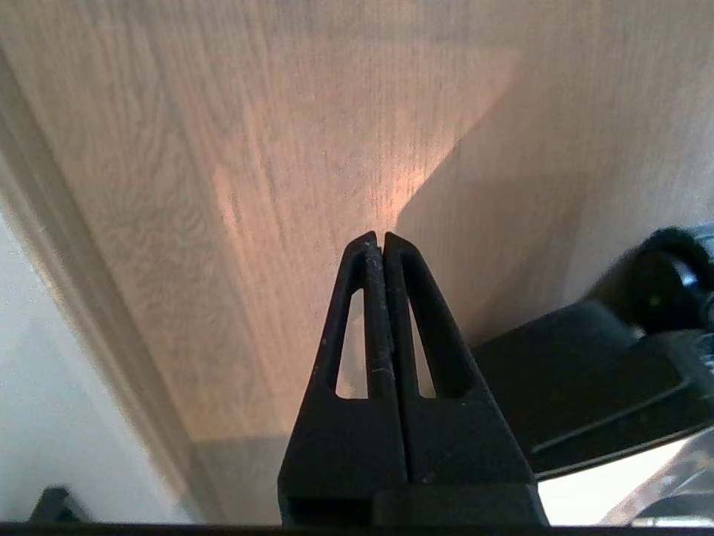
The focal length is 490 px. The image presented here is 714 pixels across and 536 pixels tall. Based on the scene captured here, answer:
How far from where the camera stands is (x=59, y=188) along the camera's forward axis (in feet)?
1.41

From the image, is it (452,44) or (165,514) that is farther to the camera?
(165,514)

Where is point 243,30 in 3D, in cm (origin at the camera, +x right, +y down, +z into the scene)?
(-9.0, -18.6, 37.8)

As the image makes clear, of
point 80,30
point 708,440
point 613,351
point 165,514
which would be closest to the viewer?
point 708,440

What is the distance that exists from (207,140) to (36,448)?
30.4 centimetres

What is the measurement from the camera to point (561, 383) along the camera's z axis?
1.341 feet

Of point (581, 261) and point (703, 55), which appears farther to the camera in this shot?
point (581, 261)

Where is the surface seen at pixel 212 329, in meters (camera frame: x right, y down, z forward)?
(-0.171, 0.073, 0.564)

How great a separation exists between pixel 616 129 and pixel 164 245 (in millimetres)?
446

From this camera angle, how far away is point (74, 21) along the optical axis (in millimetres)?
363

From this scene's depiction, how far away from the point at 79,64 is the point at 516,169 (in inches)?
15.32

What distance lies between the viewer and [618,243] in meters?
0.53

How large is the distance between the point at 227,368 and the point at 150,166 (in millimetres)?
280

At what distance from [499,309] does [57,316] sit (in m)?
0.46

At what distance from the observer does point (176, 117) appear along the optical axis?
41.4cm

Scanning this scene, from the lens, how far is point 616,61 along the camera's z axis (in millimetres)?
414

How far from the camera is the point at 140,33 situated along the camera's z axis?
0.37 m

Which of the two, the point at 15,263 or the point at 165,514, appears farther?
the point at 165,514

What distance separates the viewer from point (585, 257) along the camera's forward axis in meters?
0.54

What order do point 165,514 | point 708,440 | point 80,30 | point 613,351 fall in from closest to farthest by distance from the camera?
point 708,440, point 80,30, point 613,351, point 165,514

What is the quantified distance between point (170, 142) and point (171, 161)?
19 millimetres

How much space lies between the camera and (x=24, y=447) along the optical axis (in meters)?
0.39

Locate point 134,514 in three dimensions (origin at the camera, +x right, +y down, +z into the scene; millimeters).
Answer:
(-259, 287, 548)
